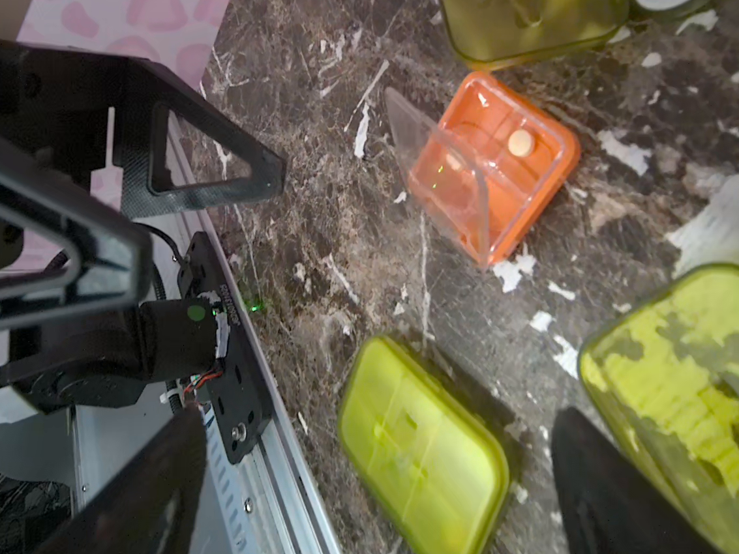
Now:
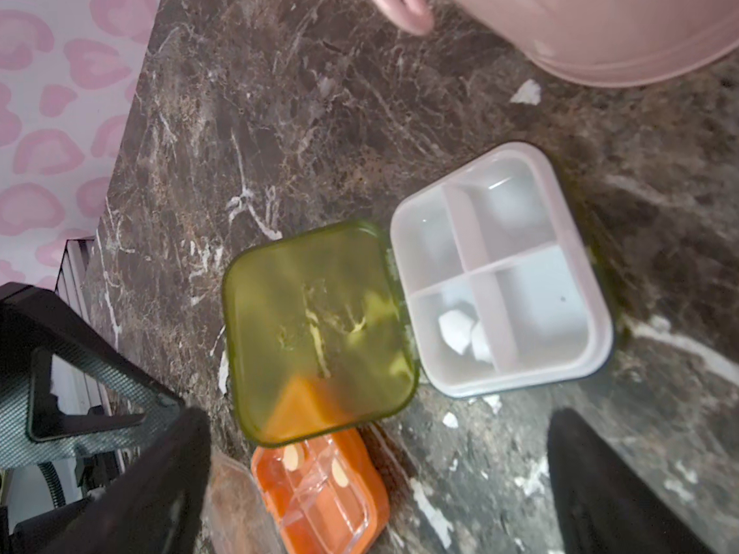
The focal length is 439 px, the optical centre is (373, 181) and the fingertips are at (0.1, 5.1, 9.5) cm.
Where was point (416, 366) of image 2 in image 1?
[624, 1]
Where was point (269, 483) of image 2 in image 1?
[436, 184]
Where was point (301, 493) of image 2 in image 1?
[468, 186]
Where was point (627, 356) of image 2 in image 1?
out of view
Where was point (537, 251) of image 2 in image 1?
out of view
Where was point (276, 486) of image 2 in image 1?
[442, 186]
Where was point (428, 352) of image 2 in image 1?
out of view
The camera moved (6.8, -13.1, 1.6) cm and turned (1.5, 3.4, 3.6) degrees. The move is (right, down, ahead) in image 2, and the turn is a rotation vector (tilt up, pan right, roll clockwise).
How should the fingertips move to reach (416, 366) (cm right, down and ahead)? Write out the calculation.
Match in image 1: (624, 1)
Lens distortion: small
Corrected for the turn = (624, 1) rotated by (-1.5, -3.4, -3.6) degrees = (577, 6)
Shift in y = 6 - 366 = -360 px
Pixels from centre = 6 - 181 = -175 px
Depth = (focal length × move down - pixels from centre × move ahead) / shift = (439 × (-13.1) - (-175) × 1.6) / (-360) = (-5750.9 - (-280)) / (-360) = -5470.9 / (-360) = 15.2 cm
Right of the camera ≈ 1.5 cm
Down from the camera ≈ 6.0 cm
From the fingertips = (right, down, depth) - fingertips = (1.5, 6.0, 15.2) - (0.1, 5.1, 9.5) = (1.4, 0.9, 5.7) cm
Between the fingers? no
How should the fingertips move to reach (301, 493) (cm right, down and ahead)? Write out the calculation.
Match in image 1: (468, 186)
Lens distortion: small
Corrected for the turn = (468, 186) rotated by (-1.5, -3.4, -3.6) degrees = (442, 192)
Shift in y = 192 - 493 = -301 px
Pixels from centre = 192 - 181 = 11 px
Depth = (focal length × move down - pixels from centre × move ahead) / shift = (439 × (-13.1) - 11 × 1.6) / (-301) = (-5750.9 - 17.6) / (-301) = -5768.5 / (-301) = 19.2 cm
Right of the camera ≈ -3.1 cm
Down from the camera ≈ 12.7 cm
From the fingertips = (right, down, depth) - fingertips = (-3.1, 12.7, 19.2) - (0.1, 5.1, 9.5) = (-3.2, 7.6, 9.7) cm
Between the fingers? no
